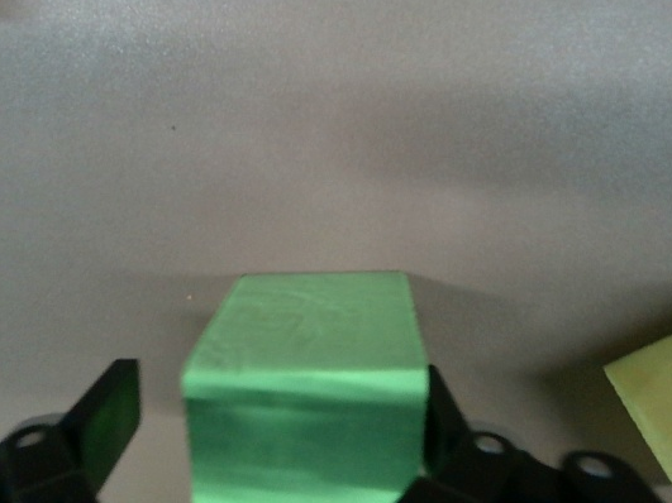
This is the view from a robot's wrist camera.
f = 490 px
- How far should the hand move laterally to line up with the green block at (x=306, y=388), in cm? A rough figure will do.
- right by 1 cm
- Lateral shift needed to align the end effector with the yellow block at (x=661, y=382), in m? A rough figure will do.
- right by 0.12 m
